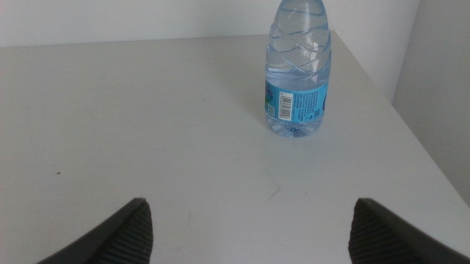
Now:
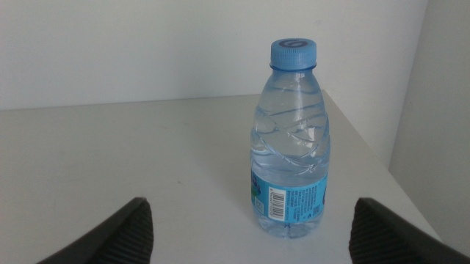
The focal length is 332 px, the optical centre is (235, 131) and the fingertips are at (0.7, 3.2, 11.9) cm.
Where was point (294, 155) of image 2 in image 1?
[300, 63]
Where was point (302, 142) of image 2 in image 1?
[307, 51]
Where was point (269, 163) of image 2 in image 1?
[280, 71]
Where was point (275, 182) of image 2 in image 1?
[284, 87]
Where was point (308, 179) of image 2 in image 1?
[311, 84]
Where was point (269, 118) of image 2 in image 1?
[281, 33]
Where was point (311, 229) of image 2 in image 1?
[312, 131]
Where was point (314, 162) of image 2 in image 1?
[317, 70]
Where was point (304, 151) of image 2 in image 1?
[309, 59]
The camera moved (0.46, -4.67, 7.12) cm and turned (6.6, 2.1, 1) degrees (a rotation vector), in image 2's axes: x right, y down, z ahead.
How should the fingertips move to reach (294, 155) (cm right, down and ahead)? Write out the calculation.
Same point in image 1: (300, 63)
Lens distortion: small
With the camera's turn undone = (300, 63) rotated by (-6.6, -2.1, -1) degrees = (286, 101)
Parallax in y = 101 - 155 = -54 px
Pixels from centre = 101 - 131 = -30 px
Depth = (focal length * move down - pixels from centre * move ahead) / parallax = (332 * (-4.67) - (-30) * 7.12) / (-54) = (-1550.44 - (-213.6)) / (-54) = -1336.84 / (-54) = 24.8 cm
Right of the camera = (x - centre x) * depth / focal length = (294 - 235) * 24.8 / 332 = 4.4 cm
Down from the camera = (y - centre y) * depth / focal length = (155 - 131) * 24.8 / 332 = 1.8 cm
Offset = (right, down, depth) - fingertips = (4.4, 1.8, 24.8) - (0.7, 3.2, 11.9) = (3.7, -1.4, 12.9) cm
Is that point where the fingertips would close? no
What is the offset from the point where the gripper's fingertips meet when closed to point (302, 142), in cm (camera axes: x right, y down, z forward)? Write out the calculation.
Same point in image 1: (307, 51)
Lens distortion: small
With the camera's turn undone = (307, 51) rotated by (-6.6, -2.1, -1) degrees = (292, 90)
Parallax in y = 90 - 142 = -52 px
Pixels from centre = 90 - 131 = -41 px
Depth = (focal length * move down - pixels from centre * move ahead) / parallax = (332 * (-4.67) - (-41) * 7.12) / (-52) = (-1550.44 - (-291.92)) / (-52) = -1258.52 / (-52) = 24.2 cm
Right of the camera = (x - centre x) * depth / focal length = (302 - 235) * 24.2 / 332 = 4.9 cm
Down from the camera = (y - centre y) * depth / focal length = (142 - 131) * 24.2 / 332 = 0.8 cm
Offset = (right, down, depth) - fingertips = (4.9, 0.8, 24.2) - (0.7, 3.2, 11.9) = (4.2, -2.4, 12.3) cm
Is that point where the fingertips would close? no
